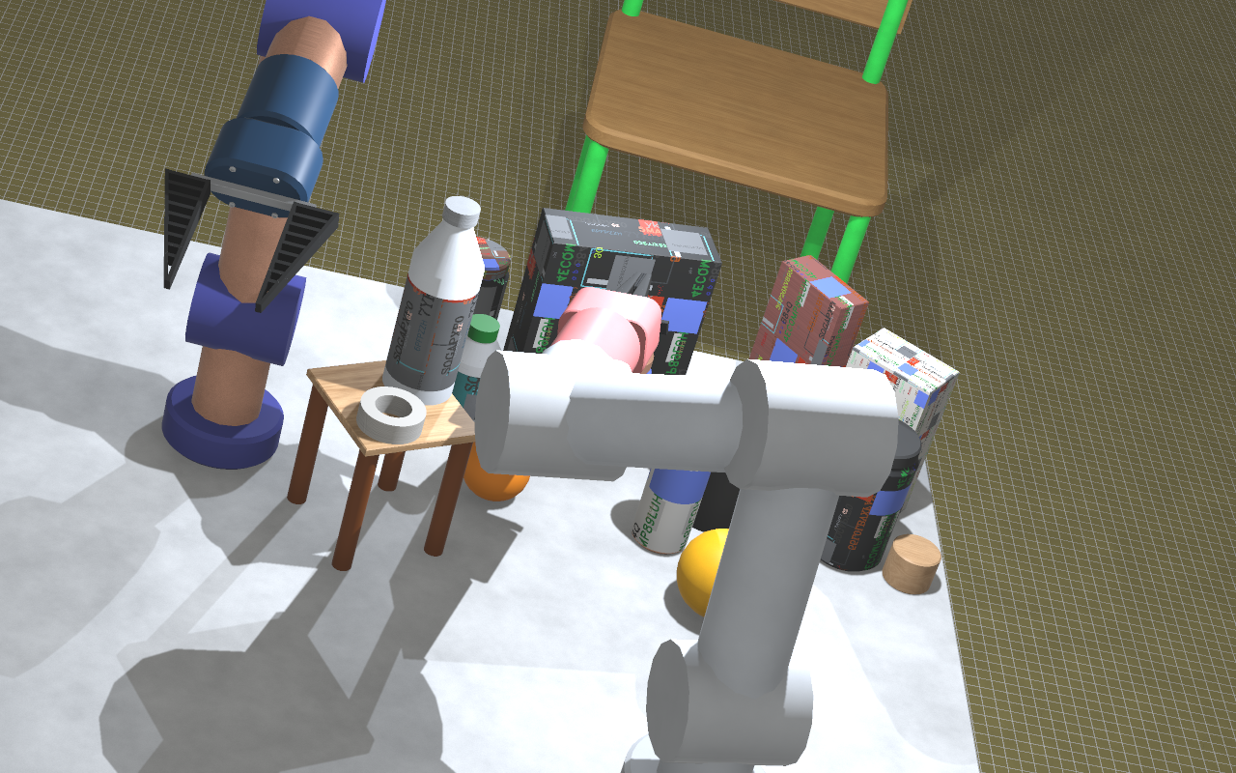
how far away is the point at (787, 115) from the point at (482, 686)
Use feet.
5.7 ft
Roughly how far is the point at (856, 557) from the bottle at (437, 306) in the actual scene (feet)?
1.6 ft
camera to the cylinder at (912, 563) longer than camera to the point at (748, 249)? (Y/N)
N
